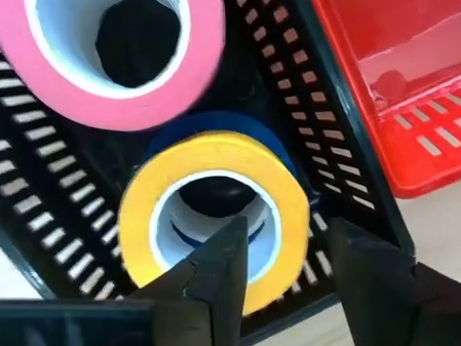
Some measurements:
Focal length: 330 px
If you had to nudge the pink tape roll seen at (45, 23) out of the gripper's reach, which direction, right or left, in the camera frame would you nudge it?
left
Along the image's horizontal, which way should someone push the yellow tape roll seen at (219, 153) to move it toward the pink tape roll seen at (45, 23), right or left?
left
